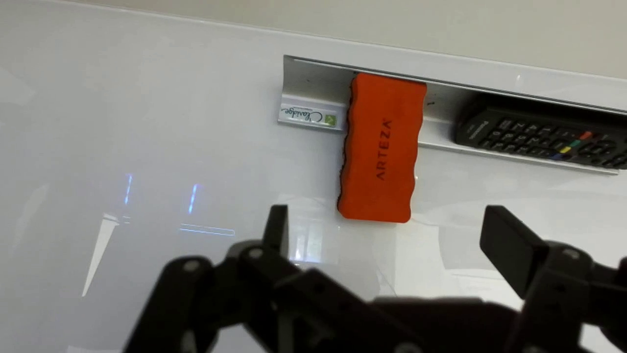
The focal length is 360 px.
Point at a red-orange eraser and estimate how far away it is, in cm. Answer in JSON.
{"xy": [377, 180], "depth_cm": 27.7}
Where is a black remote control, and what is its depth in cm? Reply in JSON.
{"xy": [508, 125], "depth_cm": 29.2}
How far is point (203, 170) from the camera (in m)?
0.311
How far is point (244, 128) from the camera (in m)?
0.321
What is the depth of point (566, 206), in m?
0.336
